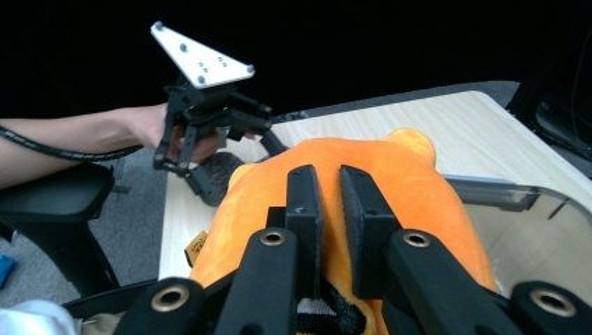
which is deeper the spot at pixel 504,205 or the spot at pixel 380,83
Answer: Out of the spot at pixel 504,205 and the spot at pixel 380,83, the one further from the camera is the spot at pixel 380,83.
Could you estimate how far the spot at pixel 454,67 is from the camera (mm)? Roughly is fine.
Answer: From where the picture was taken, the spot at pixel 454,67 is about 1280 millimeters away.
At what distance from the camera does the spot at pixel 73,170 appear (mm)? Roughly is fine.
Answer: Judging by eye, the spot at pixel 73,170 is 406 millimeters from the camera.
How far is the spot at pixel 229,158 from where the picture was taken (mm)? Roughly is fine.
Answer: From the lens, the spot at pixel 229,158 is about 401 millimeters away.
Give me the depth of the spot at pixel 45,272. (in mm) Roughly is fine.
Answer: The distance from the camera to the spot at pixel 45,272 comes out to 1075 millimeters.
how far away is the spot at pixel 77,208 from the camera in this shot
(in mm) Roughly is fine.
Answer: The camera sees the spot at pixel 77,208 at a depth of 372 millimeters.
